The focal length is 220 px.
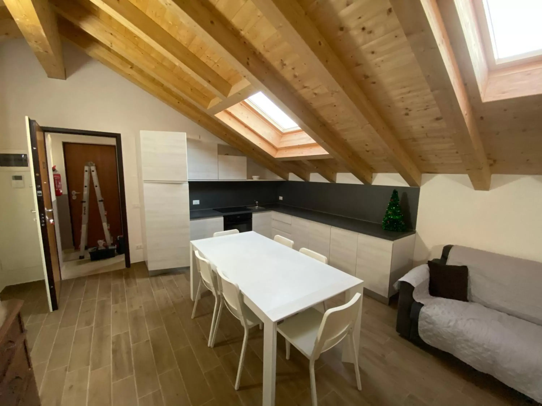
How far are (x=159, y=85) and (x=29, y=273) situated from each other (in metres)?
3.25

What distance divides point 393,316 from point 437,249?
1059 millimetres

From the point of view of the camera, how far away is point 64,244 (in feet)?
14.3

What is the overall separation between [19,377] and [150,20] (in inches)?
106

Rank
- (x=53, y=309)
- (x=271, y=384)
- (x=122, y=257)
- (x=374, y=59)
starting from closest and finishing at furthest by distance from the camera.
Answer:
(x=271, y=384), (x=374, y=59), (x=53, y=309), (x=122, y=257)

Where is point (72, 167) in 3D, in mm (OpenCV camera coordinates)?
(-3797, -682, 4254)

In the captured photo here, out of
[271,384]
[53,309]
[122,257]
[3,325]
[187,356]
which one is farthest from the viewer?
[122,257]

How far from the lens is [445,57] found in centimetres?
136

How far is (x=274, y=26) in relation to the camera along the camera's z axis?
1467mm

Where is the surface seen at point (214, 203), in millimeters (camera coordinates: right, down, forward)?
(-1136, 9, 4477)

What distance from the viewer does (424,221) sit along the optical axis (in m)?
2.95

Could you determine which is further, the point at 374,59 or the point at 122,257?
the point at 122,257

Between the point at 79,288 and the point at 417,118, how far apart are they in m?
4.49

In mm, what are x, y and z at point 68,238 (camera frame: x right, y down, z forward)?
(-3987, 706, 4383)

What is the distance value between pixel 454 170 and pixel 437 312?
1.62 metres

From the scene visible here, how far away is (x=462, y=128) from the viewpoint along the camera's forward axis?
5.78 feet

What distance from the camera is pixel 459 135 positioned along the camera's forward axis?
1.86m

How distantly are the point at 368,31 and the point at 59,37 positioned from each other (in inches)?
140

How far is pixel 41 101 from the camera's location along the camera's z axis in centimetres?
295

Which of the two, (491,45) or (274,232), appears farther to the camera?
(274,232)

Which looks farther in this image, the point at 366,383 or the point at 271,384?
the point at 366,383

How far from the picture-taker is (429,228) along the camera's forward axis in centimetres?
290

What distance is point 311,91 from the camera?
215 cm
